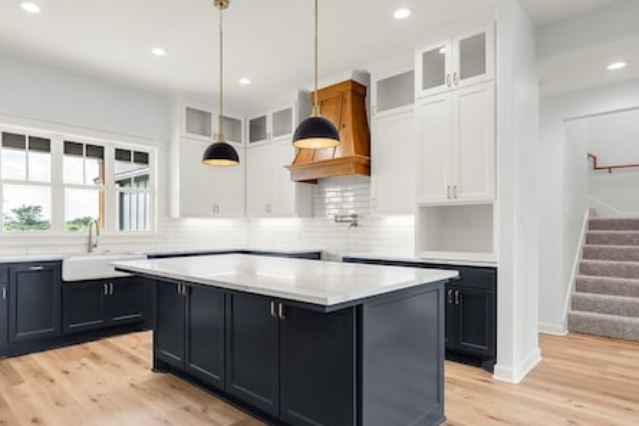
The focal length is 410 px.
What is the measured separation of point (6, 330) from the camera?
3486 mm

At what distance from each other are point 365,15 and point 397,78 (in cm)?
121

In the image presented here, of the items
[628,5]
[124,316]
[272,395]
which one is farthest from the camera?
[124,316]

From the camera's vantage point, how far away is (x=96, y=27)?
11.4ft

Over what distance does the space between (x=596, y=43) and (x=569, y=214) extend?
8.18 ft

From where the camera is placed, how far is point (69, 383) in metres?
2.99

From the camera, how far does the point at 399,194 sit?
461cm

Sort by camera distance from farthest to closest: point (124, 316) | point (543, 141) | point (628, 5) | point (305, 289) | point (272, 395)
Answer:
point (543, 141)
point (124, 316)
point (628, 5)
point (272, 395)
point (305, 289)

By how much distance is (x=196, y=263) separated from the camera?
3.20 metres

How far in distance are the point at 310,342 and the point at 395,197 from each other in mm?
2741

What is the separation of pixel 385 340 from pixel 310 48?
317cm

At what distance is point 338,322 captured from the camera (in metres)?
2.07

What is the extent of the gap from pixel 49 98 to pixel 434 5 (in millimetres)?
4137

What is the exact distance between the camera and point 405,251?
4979 millimetres

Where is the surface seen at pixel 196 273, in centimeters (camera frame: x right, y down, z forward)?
(-80, 39, 254)

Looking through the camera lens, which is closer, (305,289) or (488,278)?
(305,289)

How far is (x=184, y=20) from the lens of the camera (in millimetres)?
3483

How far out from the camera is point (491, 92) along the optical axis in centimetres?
370

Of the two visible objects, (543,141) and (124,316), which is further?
(543,141)

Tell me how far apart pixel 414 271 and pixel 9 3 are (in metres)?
3.77

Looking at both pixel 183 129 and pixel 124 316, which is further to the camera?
pixel 183 129

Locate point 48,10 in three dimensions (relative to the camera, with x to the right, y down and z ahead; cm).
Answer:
(-229, -171, 314)

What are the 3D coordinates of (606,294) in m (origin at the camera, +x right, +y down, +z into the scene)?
(3.41, 0.99, 5.43)
